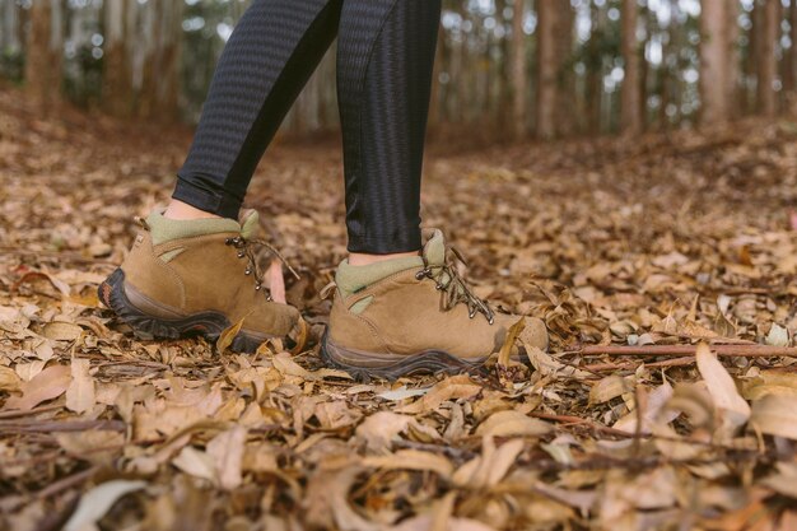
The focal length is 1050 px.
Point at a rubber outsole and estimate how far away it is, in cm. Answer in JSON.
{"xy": [397, 366], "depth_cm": 130.3}
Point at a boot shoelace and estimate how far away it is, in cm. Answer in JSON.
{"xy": [455, 287], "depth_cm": 132.8}
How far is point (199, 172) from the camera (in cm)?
128.5
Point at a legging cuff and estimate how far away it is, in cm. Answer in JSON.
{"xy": [386, 243], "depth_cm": 128.3}
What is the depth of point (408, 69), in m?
1.257
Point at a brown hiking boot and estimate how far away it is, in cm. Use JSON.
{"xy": [415, 318], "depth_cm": 130.9}
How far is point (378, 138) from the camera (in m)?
1.253
